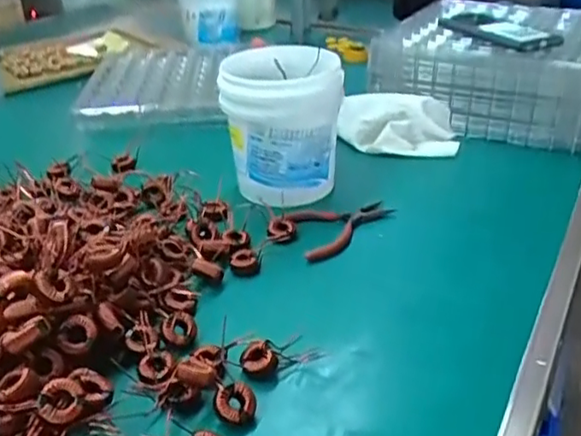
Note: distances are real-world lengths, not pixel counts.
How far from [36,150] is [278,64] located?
0.524 meters

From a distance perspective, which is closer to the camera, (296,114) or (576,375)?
(296,114)

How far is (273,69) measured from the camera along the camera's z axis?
2.167 feet

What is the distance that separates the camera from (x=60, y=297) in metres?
0.404

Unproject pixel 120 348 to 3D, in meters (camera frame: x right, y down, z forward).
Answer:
(-0.121, 0.092, 0.440)

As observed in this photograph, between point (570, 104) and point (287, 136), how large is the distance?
0.391 meters

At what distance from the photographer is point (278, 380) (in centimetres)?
44.4

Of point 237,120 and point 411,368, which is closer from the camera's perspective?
point 411,368

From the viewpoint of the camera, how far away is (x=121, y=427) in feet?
1.273

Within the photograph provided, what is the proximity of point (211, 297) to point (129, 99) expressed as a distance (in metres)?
0.426

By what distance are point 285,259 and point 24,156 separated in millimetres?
615

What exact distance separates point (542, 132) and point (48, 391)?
62.3 centimetres

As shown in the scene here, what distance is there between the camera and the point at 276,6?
119.5cm

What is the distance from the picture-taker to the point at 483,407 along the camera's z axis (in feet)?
1.498

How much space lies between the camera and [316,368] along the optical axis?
45.1 centimetres

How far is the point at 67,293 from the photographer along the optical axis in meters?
0.409

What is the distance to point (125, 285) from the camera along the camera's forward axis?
47.9 centimetres

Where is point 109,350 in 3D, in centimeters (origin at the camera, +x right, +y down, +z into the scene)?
(-12.6, 9.3, 43.2)

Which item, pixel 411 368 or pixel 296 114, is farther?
pixel 296 114

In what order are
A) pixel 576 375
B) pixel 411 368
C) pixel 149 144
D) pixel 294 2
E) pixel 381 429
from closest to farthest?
pixel 381 429 < pixel 411 368 < pixel 149 144 < pixel 294 2 < pixel 576 375

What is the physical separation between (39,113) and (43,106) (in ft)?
0.040

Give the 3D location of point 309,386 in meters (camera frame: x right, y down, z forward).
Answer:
(0.013, 0.116, 0.426)

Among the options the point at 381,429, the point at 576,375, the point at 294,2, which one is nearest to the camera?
the point at 381,429
